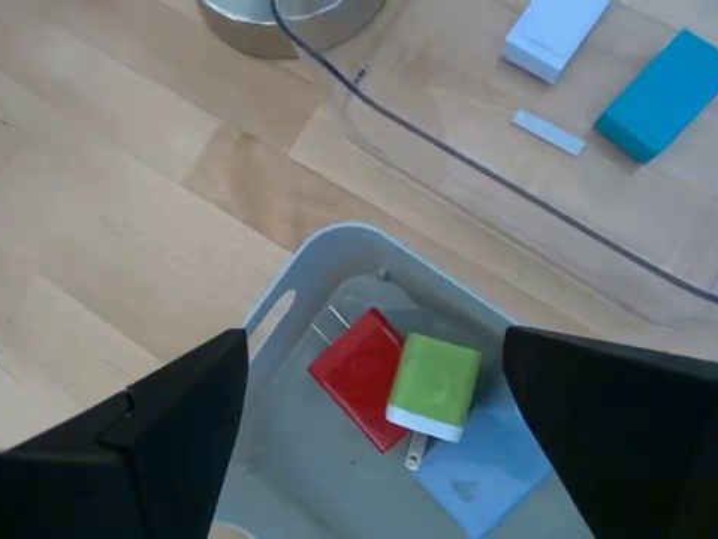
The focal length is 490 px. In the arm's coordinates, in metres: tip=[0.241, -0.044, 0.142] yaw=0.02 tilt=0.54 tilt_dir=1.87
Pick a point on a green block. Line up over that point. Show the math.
Green block: at (433, 390)
Spot straight below the gripper: (400, 348)
Offset right in the picture ≈ 0.013 m
Offset up in the picture ≈ -0.016 m
Picture right, in the arm's axes = (cos(yaw), sin(yaw)) = (cos(0.02), sin(0.02)) = (1.000, 0.020)
Picture up, in the arm's axes = (-sin(yaw), cos(yaw)) = (-0.020, 1.000)
Move = offset right · picture right + offset up · picture up = 0.013 · (1.000, 0.020) + (-0.016) · (-0.020, 1.000) = (0.013, -0.016) m
Goal = tip + move = (0.241, -0.044) + (0.013, -0.016) = (0.254, -0.060) m
Distance to move = √(0.013² + (-0.016)²) = 0.021 m
Lined up to begin with (within 0.02 m)? 0.021 ≥ 0.02, so no
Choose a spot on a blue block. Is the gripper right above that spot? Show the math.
Blue block: at (691, 69)
Spot straight below the gripper: (400, 348)
Offset right in the picture ≈ 0.149 m
Offset up in the picture ≈ 0.140 m
Picture right, in the arm's axes = (cos(yaw), sin(yaw)) = (cos(0.02), sin(0.02)) = (1.000, 0.020)
Picture up, in the arm's axes = (-sin(yaw), cos(yaw)) = (-0.020, 1.000)
Move = offset right · picture right + offset up · picture up = 0.149 · (1.000, 0.020) + 0.140 · (-0.020, 1.000) = (0.146, 0.143) m
Goal = tip + move = (0.241, -0.044) + (0.146, 0.143) = (0.387, 0.099) m
Distance to move = √(0.146² + 0.143²) = 0.204 m
Lined up (within 0.02 m)? 0.204 ≥ 0.02, so no
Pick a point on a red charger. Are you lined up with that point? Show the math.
Red charger: at (353, 369)
Spot straight below the gripper: (400, 348)
Offset right in the picture ≈ -0.023 m
Offset up in the picture ≈ -0.010 m
Picture right, in the arm's axes = (cos(yaw), sin(yaw)) = (cos(0.02), sin(0.02)) = (1.000, 0.020)
Picture up, in the arm's axes = (-sin(yaw), cos(yaw)) = (-0.020, 1.000)
Move = offset right · picture right + offset up · picture up = -0.023 · (1.000, 0.020) + (-0.010) · (-0.020, 1.000) = (-0.023, -0.010) m
Goal = tip + move = (0.241, -0.044) + (-0.023, -0.010) = (0.218, -0.054) m
Distance to move = √((-0.023)² + (-0.010)²) = 0.025 m
Lined up (within 0.02 m)? 0.025 ≥ 0.02, so no
